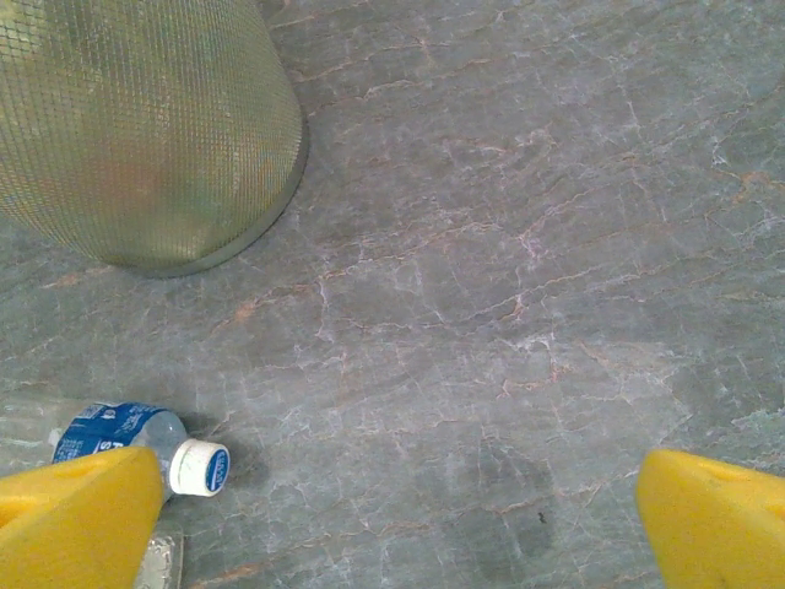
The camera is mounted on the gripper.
Question: In order to align with the bottle seen at <44, 428>, should the arm translate left or right?
A: right B: left
Answer: B: left

Question: How far are the pincers' tips from the blue label seen at <104, 426>?
A: 13 cm B: 26 cm
Answer: B: 26 cm

Question: So how far away from us is the bottle seen at <44, 428> in this picture?
A: 4 cm B: 29 cm C: 8 cm D: 15 cm
Answer: B: 29 cm

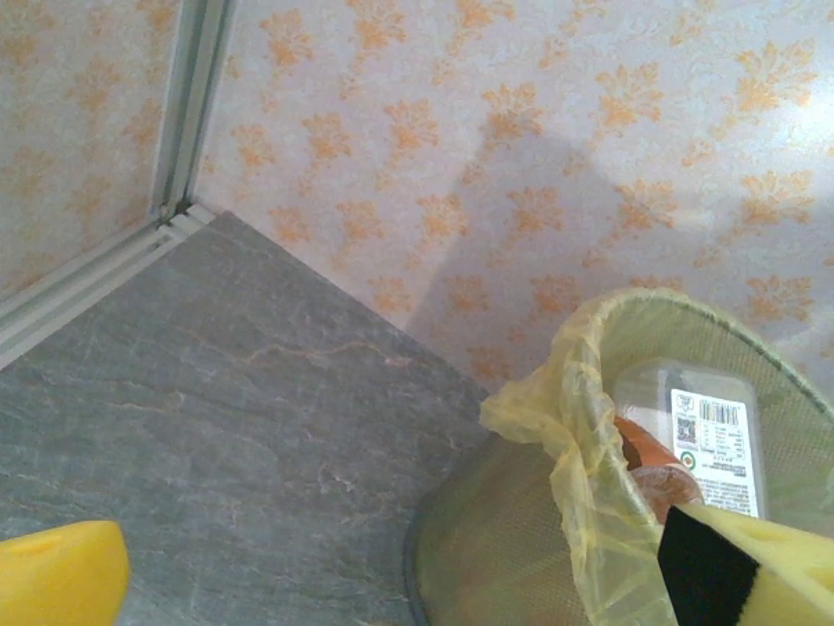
Question: In order to align with the bin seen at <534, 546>, should the arm translate left or right?
A: right B: left
Answer: A: right

Question: How far are the pincers' tips from the white label?
A: 146 cm B: 72 cm C: 297 cm D: 35 cm
Answer: D: 35 cm

Question: So how far away from us is the bin in this picture?
A: 34 cm B: 20 cm
Answer: A: 34 cm

